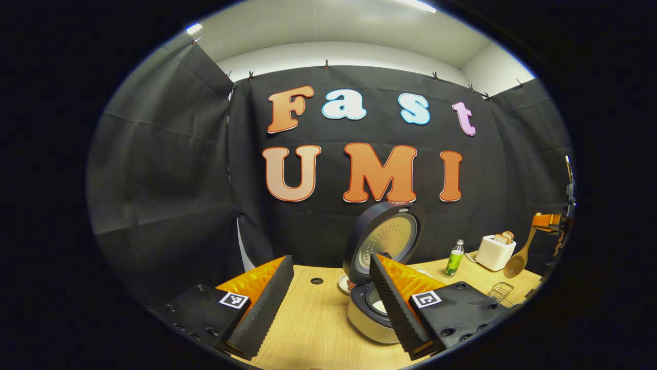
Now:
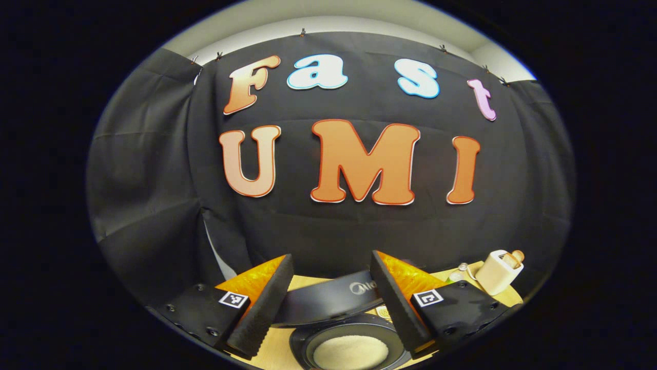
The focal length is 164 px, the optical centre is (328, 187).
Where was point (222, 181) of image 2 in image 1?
[260, 189]
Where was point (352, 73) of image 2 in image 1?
[369, 107]
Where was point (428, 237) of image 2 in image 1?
[429, 228]
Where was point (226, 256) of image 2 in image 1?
[252, 254]
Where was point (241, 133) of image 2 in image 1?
[285, 150]
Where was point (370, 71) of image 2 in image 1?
[381, 106]
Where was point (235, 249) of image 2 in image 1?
[259, 248]
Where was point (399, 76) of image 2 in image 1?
[402, 108]
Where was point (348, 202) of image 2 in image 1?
[370, 201]
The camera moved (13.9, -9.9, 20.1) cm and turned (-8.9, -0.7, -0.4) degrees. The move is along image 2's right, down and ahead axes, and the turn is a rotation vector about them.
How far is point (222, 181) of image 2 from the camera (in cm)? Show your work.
Same point in image 1: (260, 189)
Lens distortion: too large to triangulate
Estimated depth ≈ 67.0 cm
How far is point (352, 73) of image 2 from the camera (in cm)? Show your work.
Same point in image 1: (369, 107)
Lens distortion: too large to triangulate
Estimated depth ≈ 47.6 cm
